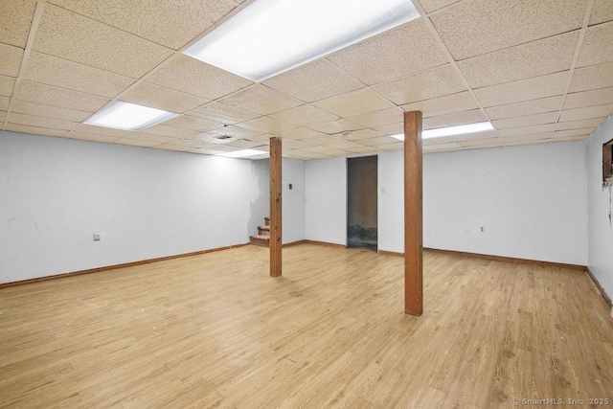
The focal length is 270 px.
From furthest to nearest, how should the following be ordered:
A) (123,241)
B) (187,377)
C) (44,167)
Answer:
(123,241), (44,167), (187,377)

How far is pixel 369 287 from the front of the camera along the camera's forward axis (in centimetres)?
418

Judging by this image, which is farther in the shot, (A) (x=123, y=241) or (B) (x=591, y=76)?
(A) (x=123, y=241)

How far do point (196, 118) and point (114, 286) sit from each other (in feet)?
9.77

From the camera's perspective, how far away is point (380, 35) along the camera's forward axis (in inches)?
67.9

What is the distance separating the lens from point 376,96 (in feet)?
9.12

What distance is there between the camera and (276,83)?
8.09 ft

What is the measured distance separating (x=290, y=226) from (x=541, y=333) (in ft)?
19.3

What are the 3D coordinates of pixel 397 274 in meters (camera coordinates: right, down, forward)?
(1.63, 1.26, 4.91)

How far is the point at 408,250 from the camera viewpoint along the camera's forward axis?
3.29 metres

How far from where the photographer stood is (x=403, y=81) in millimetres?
2416

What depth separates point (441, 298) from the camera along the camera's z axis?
3.74 m

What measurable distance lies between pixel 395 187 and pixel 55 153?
22.1 feet

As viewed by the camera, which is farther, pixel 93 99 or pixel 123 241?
pixel 123 241

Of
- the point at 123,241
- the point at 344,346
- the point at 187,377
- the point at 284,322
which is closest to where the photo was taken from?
the point at 187,377

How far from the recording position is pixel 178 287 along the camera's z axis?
4.23 metres

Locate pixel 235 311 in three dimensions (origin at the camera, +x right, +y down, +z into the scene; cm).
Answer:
(-87, 131, 334)

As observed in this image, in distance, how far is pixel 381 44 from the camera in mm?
1820

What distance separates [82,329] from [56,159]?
3.39 meters

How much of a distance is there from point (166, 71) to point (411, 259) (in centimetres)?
313

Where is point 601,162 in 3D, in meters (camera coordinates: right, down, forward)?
(4.18, -0.60, 3.87)

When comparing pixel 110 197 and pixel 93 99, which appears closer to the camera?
pixel 93 99

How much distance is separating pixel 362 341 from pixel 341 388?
0.71m
